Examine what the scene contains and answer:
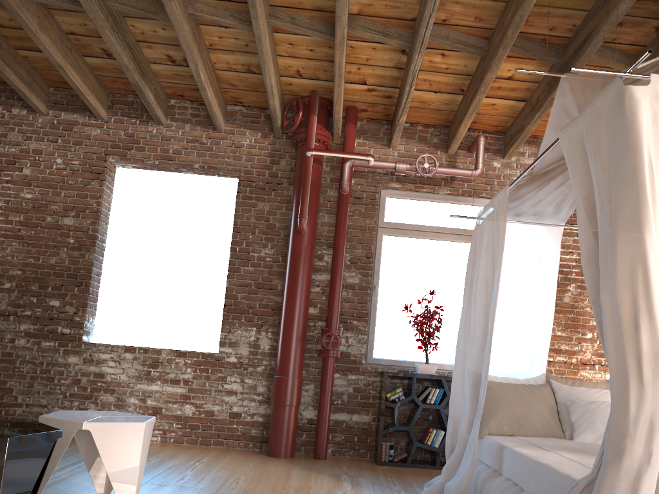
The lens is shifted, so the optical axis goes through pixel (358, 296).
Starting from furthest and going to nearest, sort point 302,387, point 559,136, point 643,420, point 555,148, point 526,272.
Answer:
point 302,387
point 526,272
point 555,148
point 559,136
point 643,420

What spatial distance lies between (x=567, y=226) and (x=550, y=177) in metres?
0.65

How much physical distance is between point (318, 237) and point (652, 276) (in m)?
3.90

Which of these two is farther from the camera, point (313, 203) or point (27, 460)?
point (313, 203)

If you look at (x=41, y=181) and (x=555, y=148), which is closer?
(x=555, y=148)

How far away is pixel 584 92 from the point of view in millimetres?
3088

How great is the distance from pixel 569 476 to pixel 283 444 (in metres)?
3.08

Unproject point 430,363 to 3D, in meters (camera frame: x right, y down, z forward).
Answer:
(0.73, 0.66, 5.62)

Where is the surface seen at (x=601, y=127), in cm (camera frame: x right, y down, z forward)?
(102, -71, 237)

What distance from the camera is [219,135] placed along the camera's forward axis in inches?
225

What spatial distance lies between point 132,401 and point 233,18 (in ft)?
11.4

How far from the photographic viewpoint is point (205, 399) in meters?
5.40

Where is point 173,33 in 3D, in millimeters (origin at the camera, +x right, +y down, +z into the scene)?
(-1508, -2139, 4615)

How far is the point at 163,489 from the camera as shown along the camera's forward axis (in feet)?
11.8

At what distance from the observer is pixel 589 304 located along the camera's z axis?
5694mm

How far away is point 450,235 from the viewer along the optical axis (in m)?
5.77

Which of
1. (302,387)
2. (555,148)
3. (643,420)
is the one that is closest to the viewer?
(643,420)

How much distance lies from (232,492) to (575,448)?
2.16 m

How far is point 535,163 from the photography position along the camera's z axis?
3193 mm

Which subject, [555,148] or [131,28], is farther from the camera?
[131,28]

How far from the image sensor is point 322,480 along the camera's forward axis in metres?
4.27

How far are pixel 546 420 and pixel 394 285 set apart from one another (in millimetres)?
2251

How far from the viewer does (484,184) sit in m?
5.78
